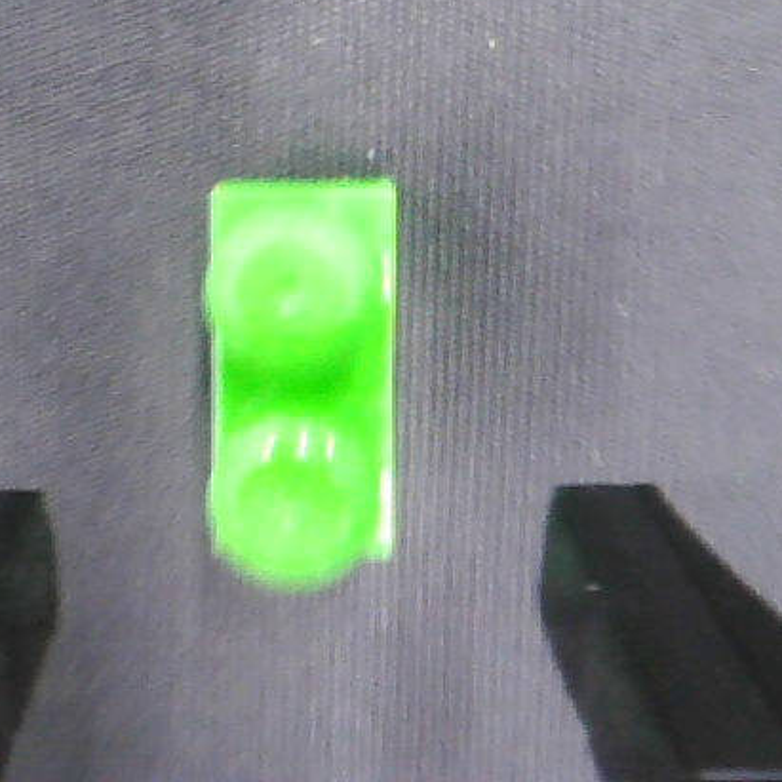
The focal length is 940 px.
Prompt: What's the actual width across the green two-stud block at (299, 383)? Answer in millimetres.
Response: 29 mm.

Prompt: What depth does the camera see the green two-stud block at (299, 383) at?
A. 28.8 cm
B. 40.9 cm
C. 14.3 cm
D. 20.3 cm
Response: C.

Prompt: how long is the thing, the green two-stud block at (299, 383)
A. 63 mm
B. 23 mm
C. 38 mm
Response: A.

